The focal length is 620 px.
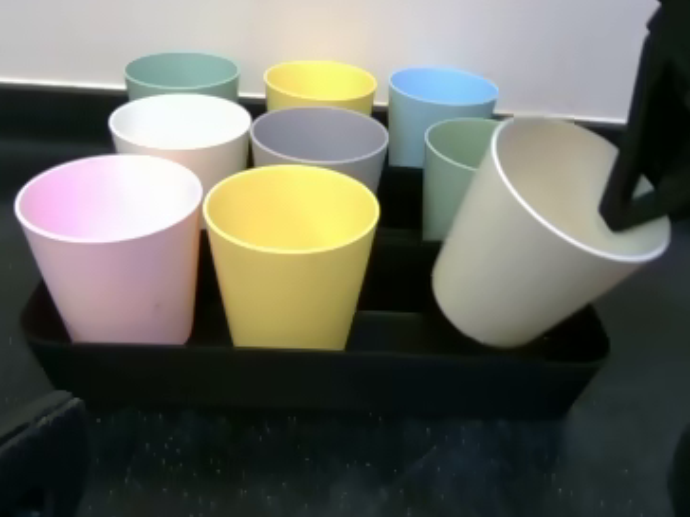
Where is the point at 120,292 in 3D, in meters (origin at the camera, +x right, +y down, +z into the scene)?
(-0.092, 0.014, 0.251)

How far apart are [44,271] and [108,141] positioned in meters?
0.269

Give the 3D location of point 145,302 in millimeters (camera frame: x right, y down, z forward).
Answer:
(-85, 18, 261)

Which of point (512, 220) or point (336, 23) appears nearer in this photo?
point (512, 220)

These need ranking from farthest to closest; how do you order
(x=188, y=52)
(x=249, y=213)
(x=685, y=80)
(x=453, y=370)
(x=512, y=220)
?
(x=188, y=52), (x=249, y=213), (x=453, y=370), (x=512, y=220), (x=685, y=80)

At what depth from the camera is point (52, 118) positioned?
482mm

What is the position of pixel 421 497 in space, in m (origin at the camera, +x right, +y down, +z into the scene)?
(0.032, 0.098, 0.252)

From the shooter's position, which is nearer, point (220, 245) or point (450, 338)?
point (220, 245)

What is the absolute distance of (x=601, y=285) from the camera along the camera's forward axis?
0.801ft

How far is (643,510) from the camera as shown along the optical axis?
252 millimetres

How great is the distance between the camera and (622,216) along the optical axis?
0.242m

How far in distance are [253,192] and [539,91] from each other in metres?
0.289

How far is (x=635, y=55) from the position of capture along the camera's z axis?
46.0cm

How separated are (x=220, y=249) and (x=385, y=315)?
0.125m

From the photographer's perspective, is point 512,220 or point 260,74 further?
point 260,74

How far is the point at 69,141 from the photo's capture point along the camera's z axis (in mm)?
493

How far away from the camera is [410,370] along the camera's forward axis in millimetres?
262

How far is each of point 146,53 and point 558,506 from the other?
404mm

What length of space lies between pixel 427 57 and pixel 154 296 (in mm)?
294

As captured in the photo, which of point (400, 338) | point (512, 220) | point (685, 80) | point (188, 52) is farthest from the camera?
point (188, 52)

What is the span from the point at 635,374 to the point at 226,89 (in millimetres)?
296

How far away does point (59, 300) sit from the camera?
0.260 metres

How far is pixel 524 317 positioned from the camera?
26.3 cm
